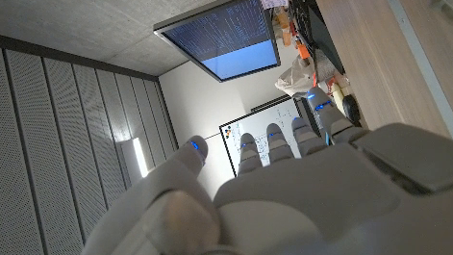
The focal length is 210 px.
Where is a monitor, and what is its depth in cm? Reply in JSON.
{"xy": [222, 34], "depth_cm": 78.1}
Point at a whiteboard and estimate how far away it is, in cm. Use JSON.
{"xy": [280, 114], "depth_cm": 196.8}
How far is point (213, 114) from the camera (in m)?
2.530
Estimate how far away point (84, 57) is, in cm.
175.6
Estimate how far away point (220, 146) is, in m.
2.390
